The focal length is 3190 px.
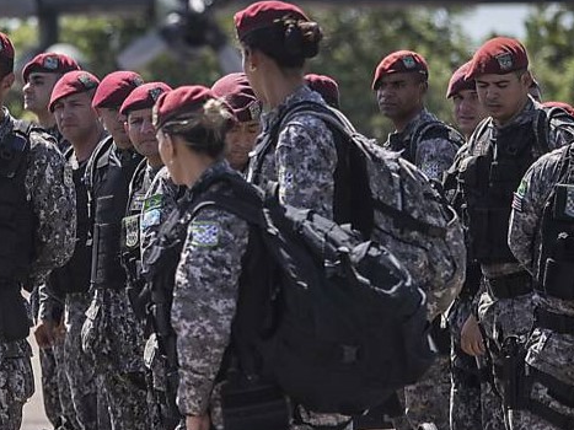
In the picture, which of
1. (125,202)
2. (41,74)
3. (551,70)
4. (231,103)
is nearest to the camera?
(231,103)

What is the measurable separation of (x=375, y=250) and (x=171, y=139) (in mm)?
830

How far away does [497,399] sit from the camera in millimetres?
14418

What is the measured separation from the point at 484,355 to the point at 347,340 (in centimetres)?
514

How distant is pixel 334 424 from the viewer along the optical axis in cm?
1011

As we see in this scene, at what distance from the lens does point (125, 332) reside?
14691mm

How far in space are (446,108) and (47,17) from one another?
13.0m

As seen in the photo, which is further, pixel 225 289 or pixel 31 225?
pixel 31 225

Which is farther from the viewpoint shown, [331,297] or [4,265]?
[4,265]

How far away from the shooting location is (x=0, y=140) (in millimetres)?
13308

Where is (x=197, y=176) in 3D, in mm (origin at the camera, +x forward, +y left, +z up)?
(9700, 273, 118)

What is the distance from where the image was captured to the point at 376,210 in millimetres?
10242

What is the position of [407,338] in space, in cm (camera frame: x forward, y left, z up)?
(928, -35, -36)

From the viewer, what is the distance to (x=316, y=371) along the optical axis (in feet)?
30.8

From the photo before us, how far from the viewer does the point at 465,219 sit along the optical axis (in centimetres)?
1457

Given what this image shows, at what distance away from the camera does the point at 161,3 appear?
6403 centimetres

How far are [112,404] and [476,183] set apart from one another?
197 cm

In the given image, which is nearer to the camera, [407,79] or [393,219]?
[393,219]

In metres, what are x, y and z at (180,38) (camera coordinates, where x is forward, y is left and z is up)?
(59.98, 2.01, 3.32)

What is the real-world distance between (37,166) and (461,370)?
101 inches

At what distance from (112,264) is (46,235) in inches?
53.1

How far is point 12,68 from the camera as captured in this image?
44.4ft

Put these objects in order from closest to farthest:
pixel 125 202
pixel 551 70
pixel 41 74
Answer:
pixel 125 202, pixel 41 74, pixel 551 70
